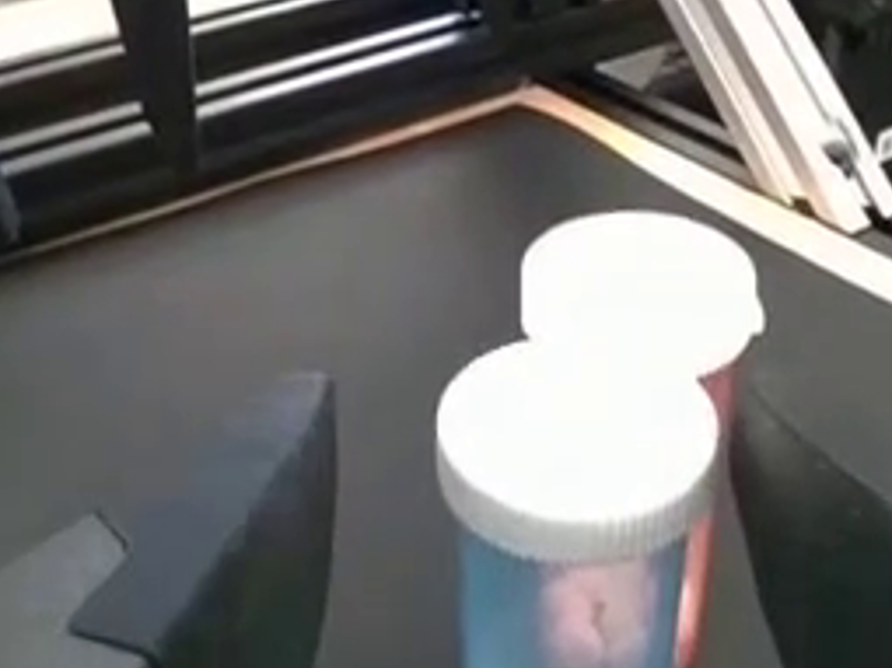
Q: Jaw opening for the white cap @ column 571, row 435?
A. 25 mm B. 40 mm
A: A. 25 mm
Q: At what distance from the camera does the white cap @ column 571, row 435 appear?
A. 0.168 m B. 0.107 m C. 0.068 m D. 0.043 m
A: B. 0.107 m
